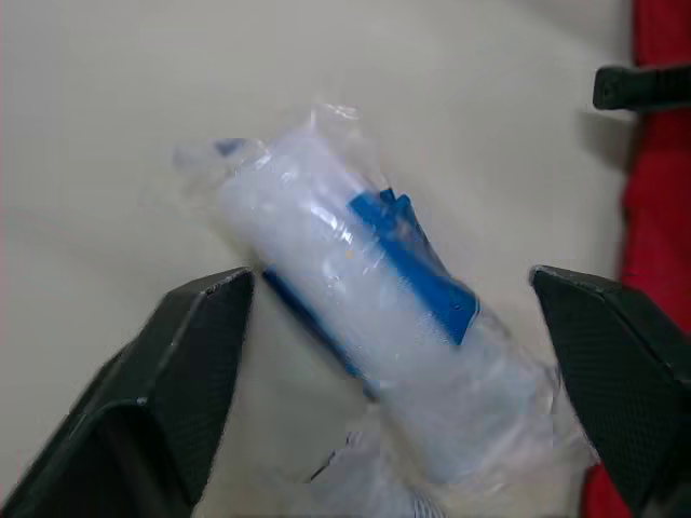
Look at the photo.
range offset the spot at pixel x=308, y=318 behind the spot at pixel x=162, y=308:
3 centimeters
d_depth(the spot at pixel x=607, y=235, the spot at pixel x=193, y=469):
8 centimeters
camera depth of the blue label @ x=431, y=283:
10 centimeters
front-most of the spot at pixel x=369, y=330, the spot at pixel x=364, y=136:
the spot at pixel x=369, y=330
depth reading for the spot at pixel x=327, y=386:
10 centimeters
